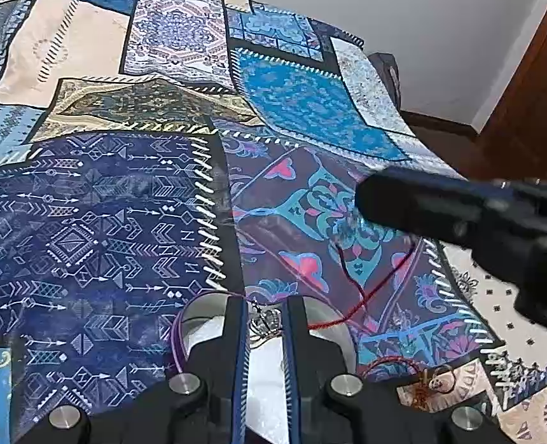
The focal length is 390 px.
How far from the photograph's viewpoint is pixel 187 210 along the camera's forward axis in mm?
271

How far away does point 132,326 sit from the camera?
0.203 m

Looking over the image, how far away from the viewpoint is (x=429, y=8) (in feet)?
4.973

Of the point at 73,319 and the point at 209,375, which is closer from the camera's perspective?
the point at 209,375

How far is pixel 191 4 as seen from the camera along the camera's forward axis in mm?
639

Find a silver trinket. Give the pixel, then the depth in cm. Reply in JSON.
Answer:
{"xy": [264, 322], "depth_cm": 21.7}

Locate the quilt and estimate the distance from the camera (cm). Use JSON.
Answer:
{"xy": [89, 234], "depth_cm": 22.8}

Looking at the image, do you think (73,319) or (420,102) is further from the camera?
(420,102)

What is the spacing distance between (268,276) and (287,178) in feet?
0.298

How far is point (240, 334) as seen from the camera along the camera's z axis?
10.1 cm

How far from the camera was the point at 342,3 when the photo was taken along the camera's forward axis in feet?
4.670

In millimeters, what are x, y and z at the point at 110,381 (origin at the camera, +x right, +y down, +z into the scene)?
(-82, 82, 175)

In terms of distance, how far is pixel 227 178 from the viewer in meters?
0.296

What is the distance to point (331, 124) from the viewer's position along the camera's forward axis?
57.0 centimetres

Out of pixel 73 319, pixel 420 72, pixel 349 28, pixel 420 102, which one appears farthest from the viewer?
pixel 420 102

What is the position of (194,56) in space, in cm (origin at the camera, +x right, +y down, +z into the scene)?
(-12.3, -25.8, 56.6)

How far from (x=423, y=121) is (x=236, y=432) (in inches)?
87.24

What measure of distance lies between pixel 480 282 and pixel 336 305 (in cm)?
15.8

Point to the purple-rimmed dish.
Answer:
[342,334]

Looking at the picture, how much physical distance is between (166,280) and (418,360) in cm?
18.5
